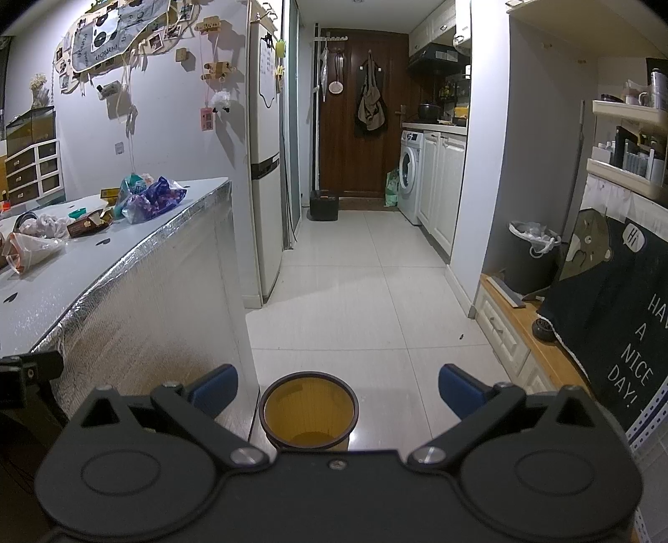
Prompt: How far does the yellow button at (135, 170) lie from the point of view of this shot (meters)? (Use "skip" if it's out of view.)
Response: skip

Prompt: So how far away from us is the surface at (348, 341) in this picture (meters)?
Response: 1.4 meters

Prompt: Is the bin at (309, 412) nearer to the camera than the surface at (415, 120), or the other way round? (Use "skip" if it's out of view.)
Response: The bin at (309, 412)

